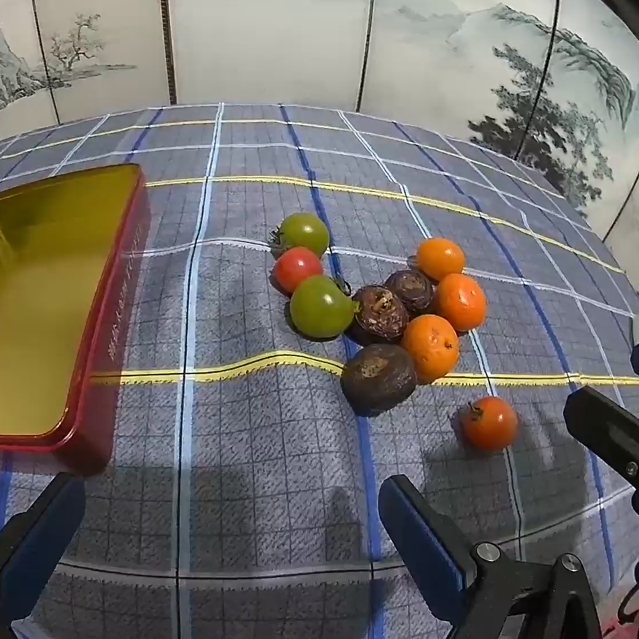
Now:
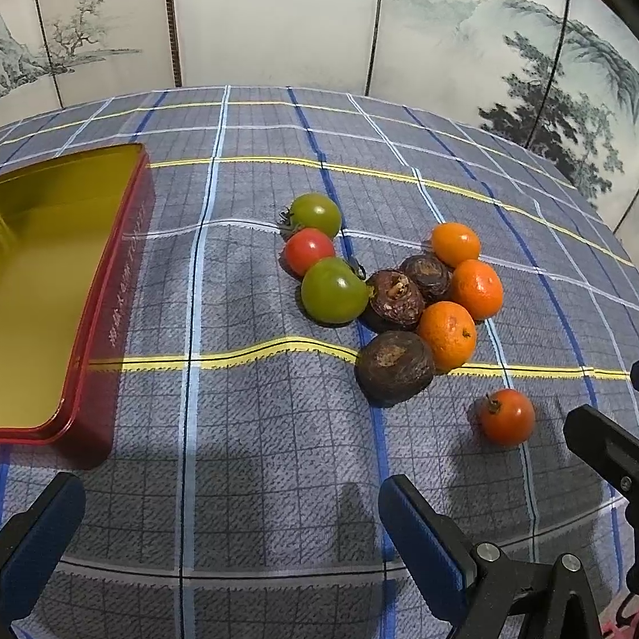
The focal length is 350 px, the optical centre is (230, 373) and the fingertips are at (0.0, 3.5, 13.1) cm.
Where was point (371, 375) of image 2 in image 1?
[356, 386]
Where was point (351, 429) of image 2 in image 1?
[337, 437]
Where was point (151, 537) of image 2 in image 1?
[149, 540]
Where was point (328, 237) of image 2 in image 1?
[316, 255]
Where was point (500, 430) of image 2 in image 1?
[482, 436]
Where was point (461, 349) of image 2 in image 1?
[444, 360]
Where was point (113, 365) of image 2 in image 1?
[112, 378]
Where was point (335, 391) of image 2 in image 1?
[322, 401]
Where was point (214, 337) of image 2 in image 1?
[208, 351]
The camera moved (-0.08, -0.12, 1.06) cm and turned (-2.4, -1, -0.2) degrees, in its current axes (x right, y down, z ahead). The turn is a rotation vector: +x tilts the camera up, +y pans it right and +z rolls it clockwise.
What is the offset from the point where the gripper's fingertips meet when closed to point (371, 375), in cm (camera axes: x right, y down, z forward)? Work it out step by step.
Same point in image 1: (356, 386)
Lens distortion: small
Without the rotation = (356, 386) rotated by (2.4, 1, 0.2) degrees = (363, 372)
Shift in x = 363 - 371 = -8 px, too small to triangulate
Estimated depth ~ 16.1 cm
Right of the camera ~ 6.9 cm
Down from the camera ~ 0.1 cm
From the fingertips = (right, down, depth) - fingertips = (6.9, 0.1, 16.1) - (0.0, 3.5, 13.1) = (6.9, -3.4, 3.0) cm
Is that point where the fingertips would close? no
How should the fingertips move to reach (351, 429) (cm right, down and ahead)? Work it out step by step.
Same point in image 1: (337, 437)
Lens distortion: small
Without the rotation = (337, 437) rotated by (2.4, 1, 0.2) degrees = (343, 423)
Shift in x = 343 - 351 = -8 px, too small to triangulate
Estimated depth ~ 15.7 cm
Right of the camera ~ 5.7 cm
Down from the camera ~ 2.6 cm
From the fingertips = (right, down, depth) - fingertips = (5.7, 2.6, 15.7) - (0.0, 3.5, 13.1) = (5.7, -0.9, 2.6) cm
Is that point where the fingertips would close? no
